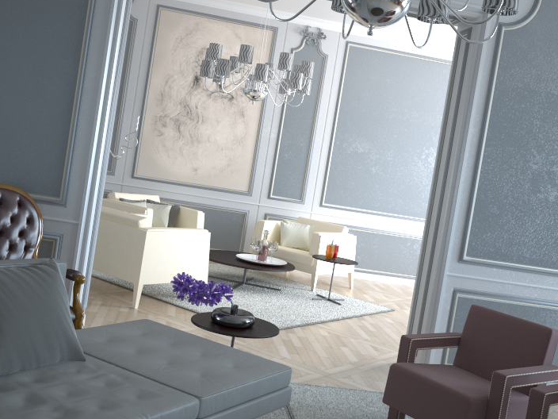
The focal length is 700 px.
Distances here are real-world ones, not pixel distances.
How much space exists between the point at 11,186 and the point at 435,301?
97.6 inches

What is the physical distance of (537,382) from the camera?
2.97 meters

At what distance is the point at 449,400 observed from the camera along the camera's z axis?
2.88 meters

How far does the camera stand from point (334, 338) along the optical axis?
4958 millimetres

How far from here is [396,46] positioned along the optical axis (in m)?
7.72

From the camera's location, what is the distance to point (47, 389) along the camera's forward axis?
2177 mm

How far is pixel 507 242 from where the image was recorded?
167 inches

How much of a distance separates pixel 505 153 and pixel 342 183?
3665 mm

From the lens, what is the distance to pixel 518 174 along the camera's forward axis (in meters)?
4.20

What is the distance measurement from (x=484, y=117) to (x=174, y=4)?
14.1 ft

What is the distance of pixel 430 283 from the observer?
4.24 metres

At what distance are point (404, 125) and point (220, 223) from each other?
232 centimetres

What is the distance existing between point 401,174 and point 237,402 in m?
5.68

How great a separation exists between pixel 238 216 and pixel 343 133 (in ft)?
4.81

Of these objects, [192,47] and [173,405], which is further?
[192,47]

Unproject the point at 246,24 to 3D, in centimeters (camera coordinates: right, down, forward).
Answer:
(-35, -198, 748)

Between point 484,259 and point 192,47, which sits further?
point 192,47

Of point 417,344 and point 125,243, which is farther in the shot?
point 125,243

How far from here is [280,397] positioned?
275 centimetres

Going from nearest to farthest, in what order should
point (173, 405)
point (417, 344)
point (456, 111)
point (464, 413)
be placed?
point (173, 405) → point (464, 413) → point (417, 344) → point (456, 111)

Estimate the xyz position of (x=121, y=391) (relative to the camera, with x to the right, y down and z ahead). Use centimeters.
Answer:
(-50, 58, 226)

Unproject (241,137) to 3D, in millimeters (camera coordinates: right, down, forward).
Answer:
(-406, -776, 7591)

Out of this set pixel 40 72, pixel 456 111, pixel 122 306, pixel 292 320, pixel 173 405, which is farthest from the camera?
pixel 292 320
